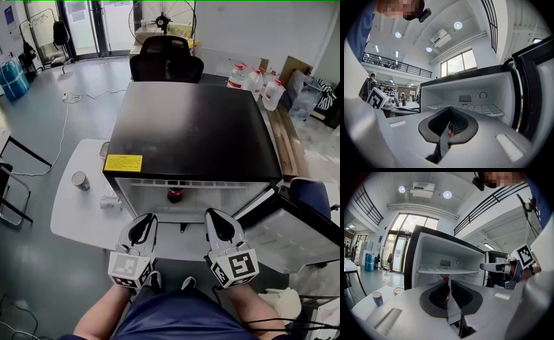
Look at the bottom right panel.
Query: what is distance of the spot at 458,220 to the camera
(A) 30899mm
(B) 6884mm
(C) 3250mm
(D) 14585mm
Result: (C) 3250mm
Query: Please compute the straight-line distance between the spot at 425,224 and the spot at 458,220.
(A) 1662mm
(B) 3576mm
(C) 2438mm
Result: (C) 2438mm
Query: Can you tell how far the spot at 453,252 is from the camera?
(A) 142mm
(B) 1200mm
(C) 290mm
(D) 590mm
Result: (C) 290mm
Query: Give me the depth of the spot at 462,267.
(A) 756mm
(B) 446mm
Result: (B) 446mm
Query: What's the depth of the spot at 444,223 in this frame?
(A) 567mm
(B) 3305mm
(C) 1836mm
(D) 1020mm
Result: (B) 3305mm
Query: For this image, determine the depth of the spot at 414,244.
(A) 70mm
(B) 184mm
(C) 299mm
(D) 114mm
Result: (D) 114mm
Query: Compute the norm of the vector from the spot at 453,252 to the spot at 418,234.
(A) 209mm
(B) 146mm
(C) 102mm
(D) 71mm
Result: (A) 209mm
